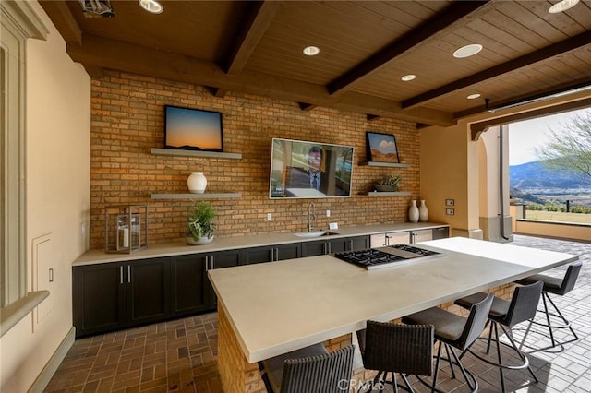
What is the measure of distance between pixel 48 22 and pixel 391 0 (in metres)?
2.72

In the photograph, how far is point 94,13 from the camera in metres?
1.95

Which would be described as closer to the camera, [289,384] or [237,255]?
[289,384]

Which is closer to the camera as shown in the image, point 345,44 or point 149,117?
point 345,44

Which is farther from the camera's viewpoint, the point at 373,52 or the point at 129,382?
the point at 373,52

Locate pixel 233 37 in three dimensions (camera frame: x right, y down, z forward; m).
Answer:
(-0.60, -1.53, 2.55)

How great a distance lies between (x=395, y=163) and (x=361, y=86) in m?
1.93

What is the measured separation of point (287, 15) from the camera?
2244 millimetres

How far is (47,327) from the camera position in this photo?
6.98 feet

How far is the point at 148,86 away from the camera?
11.0 ft

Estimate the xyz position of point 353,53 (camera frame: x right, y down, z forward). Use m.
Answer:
(0.63, -1.56, 2.89)

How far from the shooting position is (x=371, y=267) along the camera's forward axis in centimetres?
213

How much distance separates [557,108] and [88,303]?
260 inches

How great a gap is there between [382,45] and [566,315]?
12.8 feet

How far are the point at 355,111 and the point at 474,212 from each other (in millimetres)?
3004

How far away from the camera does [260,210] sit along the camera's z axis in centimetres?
417

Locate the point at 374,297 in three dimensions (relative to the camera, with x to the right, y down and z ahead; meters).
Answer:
(0.47, 0.60, 1.59)

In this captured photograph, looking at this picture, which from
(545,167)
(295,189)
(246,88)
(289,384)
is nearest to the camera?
(289,384)

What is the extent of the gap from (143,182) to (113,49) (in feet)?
4.87

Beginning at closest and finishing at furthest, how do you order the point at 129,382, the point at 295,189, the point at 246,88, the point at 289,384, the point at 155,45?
1. the point at 289,384
2. the point at 129,382
3. the point at 155,45
4. the point at 246,88
5. the point at 295,189

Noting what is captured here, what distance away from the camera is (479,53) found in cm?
292

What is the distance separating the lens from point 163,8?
216 cm

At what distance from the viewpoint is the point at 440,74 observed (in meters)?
3.46
